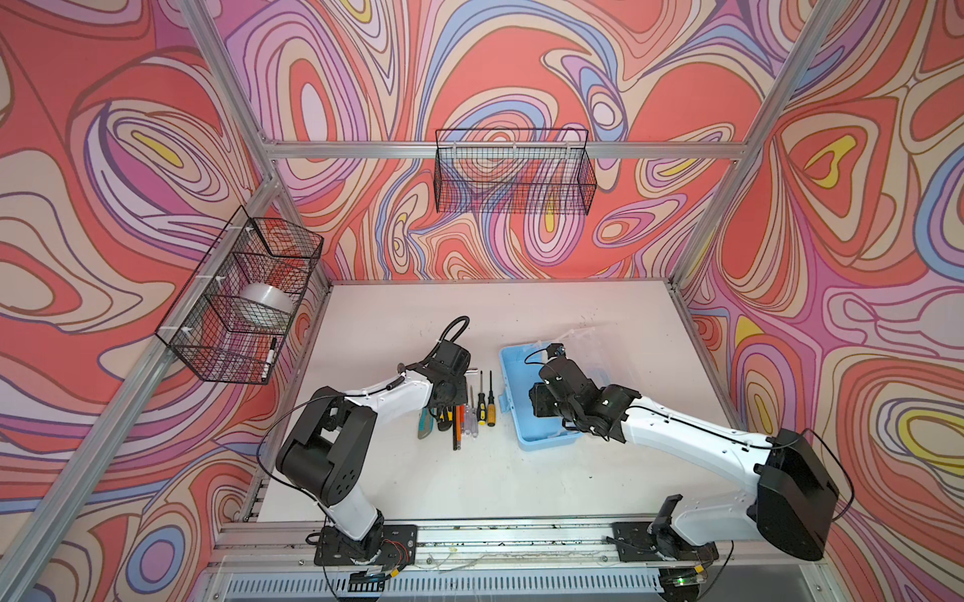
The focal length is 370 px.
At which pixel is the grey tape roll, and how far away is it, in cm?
(260, 305), 70.7 cm
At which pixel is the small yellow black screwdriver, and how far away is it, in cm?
(481, 397), 95.7 cm
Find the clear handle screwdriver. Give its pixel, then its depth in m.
(471, 415), 0.925 m
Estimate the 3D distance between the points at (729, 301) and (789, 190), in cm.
30.9
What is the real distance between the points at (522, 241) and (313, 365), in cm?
72.7
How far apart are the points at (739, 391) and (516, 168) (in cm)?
84.0
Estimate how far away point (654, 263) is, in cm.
124.9
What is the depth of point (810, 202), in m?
0.76
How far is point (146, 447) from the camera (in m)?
0.61
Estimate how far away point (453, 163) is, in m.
0.99
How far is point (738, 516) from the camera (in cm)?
51.0
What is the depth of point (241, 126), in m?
0.85
